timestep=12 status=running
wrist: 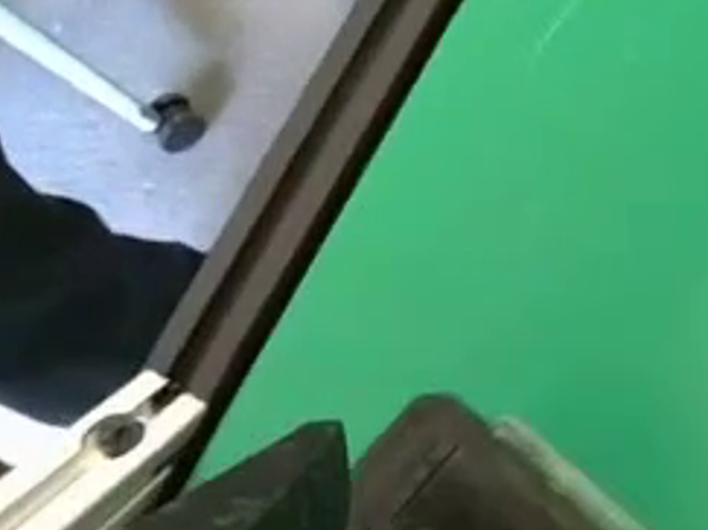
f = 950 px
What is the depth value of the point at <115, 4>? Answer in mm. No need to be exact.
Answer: 1119mm.
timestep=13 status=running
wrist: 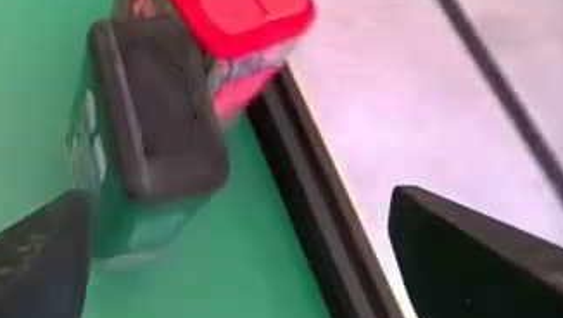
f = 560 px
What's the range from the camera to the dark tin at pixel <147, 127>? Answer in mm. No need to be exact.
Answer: 154mm.
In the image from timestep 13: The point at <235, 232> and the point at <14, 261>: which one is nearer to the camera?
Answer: The point at <14, 261>.
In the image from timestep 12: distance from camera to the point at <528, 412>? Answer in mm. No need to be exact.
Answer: 213mm.
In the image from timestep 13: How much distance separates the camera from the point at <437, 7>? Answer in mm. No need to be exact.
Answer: 1626mm.
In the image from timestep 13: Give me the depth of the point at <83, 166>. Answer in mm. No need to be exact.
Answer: 195mm.
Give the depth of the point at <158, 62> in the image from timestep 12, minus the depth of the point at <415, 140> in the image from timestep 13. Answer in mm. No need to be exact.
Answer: -292mm.
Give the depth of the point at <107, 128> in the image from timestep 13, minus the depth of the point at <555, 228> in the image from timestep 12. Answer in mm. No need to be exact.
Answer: -65mm.
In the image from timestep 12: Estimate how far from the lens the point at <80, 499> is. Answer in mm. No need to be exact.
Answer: 213mm.
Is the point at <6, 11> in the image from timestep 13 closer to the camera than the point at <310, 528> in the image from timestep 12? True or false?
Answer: False.
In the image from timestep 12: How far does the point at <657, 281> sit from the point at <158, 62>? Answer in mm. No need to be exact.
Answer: 951mm.
